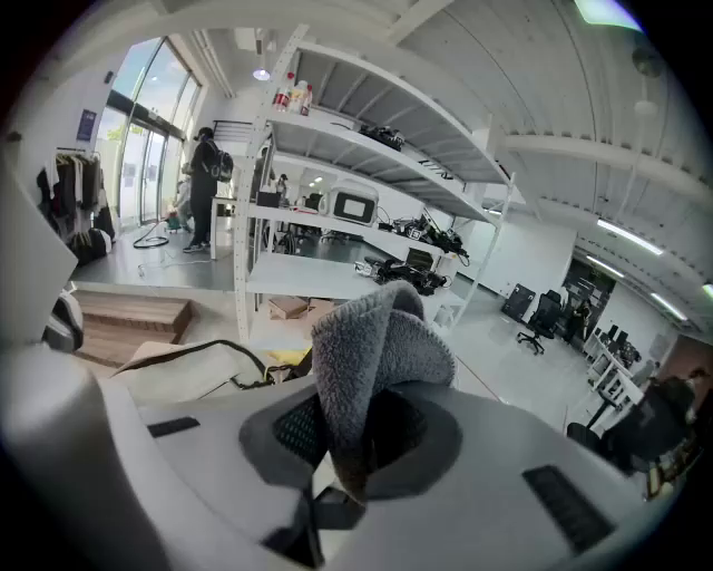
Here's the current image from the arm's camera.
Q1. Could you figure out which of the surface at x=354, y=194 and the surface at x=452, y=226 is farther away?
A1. the surface at x=452, y=226

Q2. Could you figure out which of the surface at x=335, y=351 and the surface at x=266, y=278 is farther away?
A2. the surface at x=266, y=278

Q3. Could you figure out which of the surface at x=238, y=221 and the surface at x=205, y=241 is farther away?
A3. the surface at x=205, y=241

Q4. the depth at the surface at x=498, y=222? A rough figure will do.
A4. ~1.24 metres

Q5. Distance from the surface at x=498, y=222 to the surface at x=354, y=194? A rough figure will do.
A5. ~1.39 metres

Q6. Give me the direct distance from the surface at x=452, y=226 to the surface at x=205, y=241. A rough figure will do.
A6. ~3.48 metres

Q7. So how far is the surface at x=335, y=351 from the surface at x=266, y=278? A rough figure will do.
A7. ~0.94 metres

